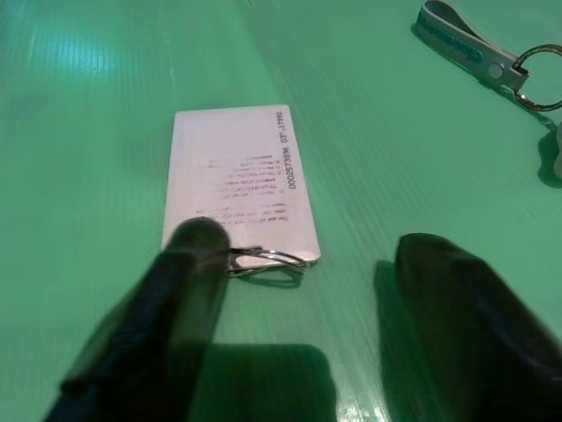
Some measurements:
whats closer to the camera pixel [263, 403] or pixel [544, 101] That's pixel [263, 403].
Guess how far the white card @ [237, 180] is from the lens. Roughly 12.9 cm from the viewpoint.
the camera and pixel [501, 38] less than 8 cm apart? No.
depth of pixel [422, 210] Somewhere near 12.8 cm.
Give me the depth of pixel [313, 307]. Estimated at 10.7 cm.
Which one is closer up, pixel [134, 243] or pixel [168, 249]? That's pixel [168, 249].
